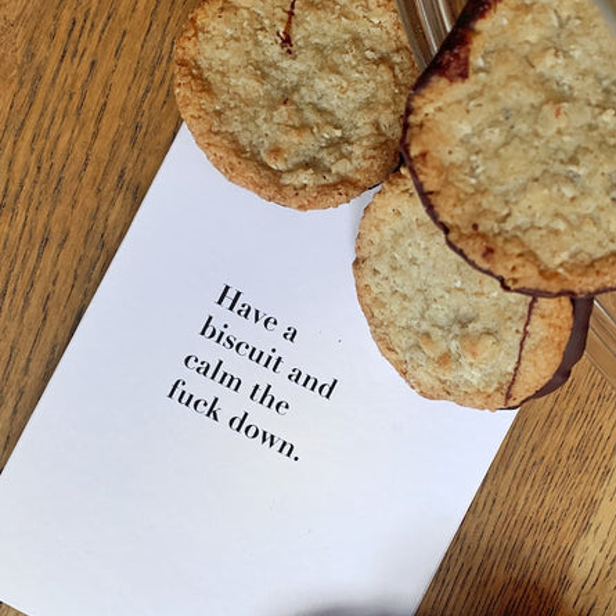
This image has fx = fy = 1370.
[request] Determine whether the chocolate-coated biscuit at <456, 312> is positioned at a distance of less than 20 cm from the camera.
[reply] No
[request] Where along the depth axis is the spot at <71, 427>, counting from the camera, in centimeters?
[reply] The spot at <71, 427> sits about 37.1 cm away.
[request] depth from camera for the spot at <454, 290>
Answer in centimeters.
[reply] About 34.7 cm from the camera.
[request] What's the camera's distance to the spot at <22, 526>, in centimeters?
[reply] 37.1 cm or so.
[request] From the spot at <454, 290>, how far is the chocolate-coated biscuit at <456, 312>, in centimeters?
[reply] Roughly 0.6 cm.
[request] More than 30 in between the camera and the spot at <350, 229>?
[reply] No
